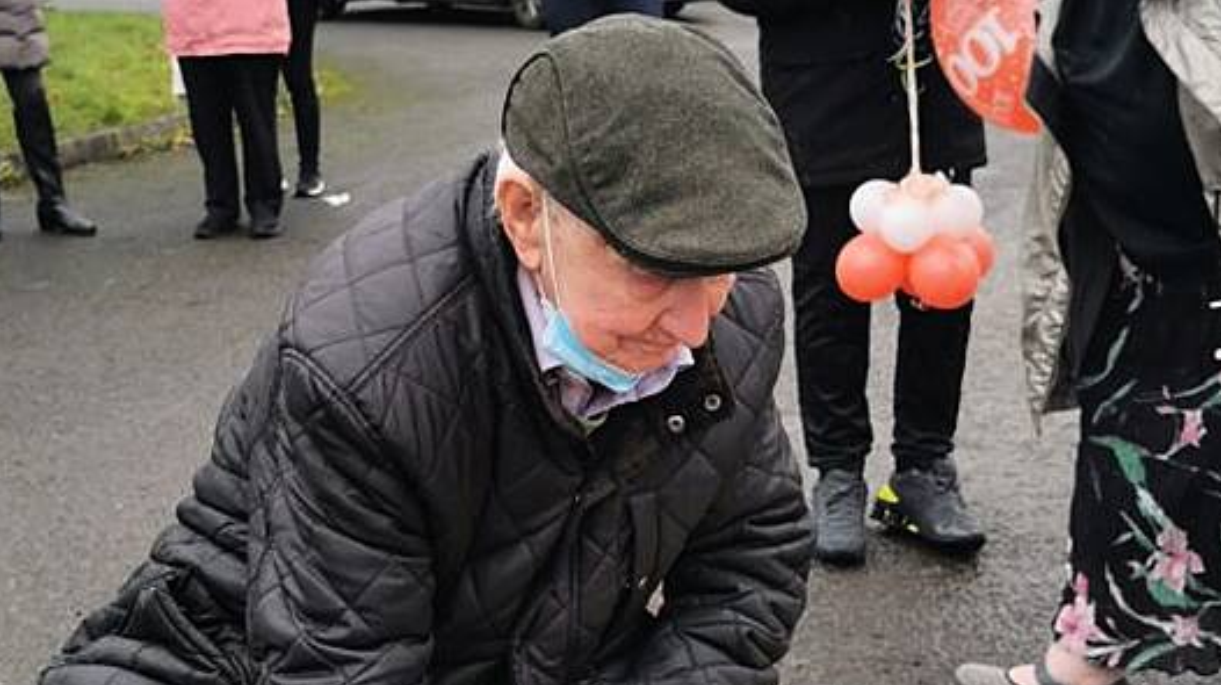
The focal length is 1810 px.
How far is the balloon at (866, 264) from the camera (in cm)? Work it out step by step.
Opposite edges: (834, 268), (906, 268)
Actual span ≈ 14.0 cm
Span in the image = 906 - 834 = 72 px
Depth = focal length * actual span / span in the image = 1810 * 14.0 / 72 = 351.9 cm
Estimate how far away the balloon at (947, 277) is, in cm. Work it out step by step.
Opposite edges: (905, 275), (982, 275)
Actual span ≈ 14.9 cm
Span in the image = 982 - 905 = 77 px
Depth = focal length * actual span / span in the image = 1810 * 14.9 / 77 = 350.2 cm
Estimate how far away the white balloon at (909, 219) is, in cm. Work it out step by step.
Opposite edges: (904, 193), (904, 253)
Actual span ≈ 11.7 cm
Span in the image = 253 - 193 = 60 px
Depth = focal length * actual span / span in the image = 1810 * 11.7 / 60 = 352.9 cm
